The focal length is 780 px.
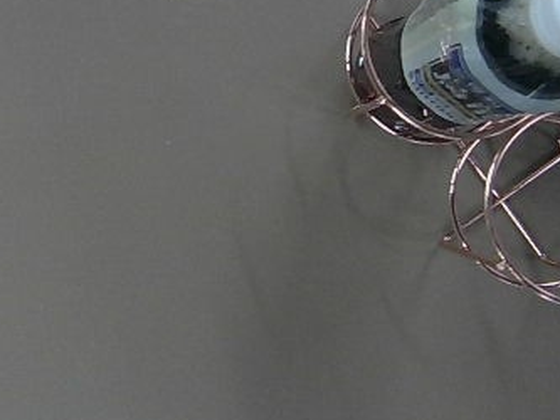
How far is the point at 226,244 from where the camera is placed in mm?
447

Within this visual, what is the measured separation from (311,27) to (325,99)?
0.139ft

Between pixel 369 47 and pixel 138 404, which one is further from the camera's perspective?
pixel 138 404

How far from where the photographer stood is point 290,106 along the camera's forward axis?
44.6 cm

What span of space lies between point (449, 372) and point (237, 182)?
161 millimetres

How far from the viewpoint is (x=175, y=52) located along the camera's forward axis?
441mm

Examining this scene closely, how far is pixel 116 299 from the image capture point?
446 millimetres

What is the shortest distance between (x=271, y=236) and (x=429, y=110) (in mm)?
137

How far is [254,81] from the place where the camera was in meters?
0.44

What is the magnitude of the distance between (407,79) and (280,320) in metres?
0.17

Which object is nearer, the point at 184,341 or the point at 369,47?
the point at 369,47

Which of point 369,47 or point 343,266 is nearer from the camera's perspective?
point 369,47

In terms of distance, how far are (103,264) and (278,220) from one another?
102 mm

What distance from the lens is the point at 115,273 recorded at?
0.45 meters

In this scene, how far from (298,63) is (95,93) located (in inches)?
4.65

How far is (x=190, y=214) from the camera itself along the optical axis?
44.6 cm

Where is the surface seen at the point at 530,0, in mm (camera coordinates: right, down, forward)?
(82, -69, 257)

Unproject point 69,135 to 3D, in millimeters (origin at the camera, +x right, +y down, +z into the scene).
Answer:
(-120, -43, 440)

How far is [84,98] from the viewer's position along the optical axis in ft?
1.44

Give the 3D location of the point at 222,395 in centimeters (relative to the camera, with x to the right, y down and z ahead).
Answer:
(-3.3, 10.4, 45.1)

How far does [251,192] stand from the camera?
44.7cm
